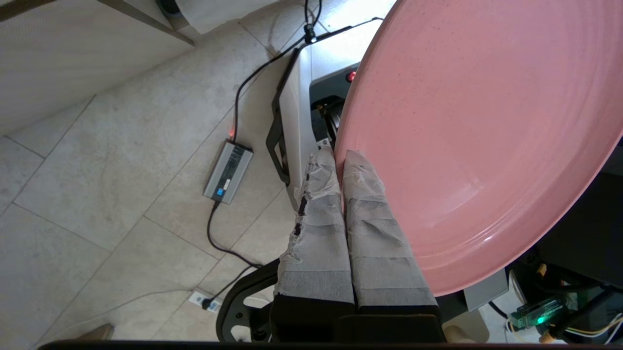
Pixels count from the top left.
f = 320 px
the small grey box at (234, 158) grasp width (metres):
0.098
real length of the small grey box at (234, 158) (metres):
0.217
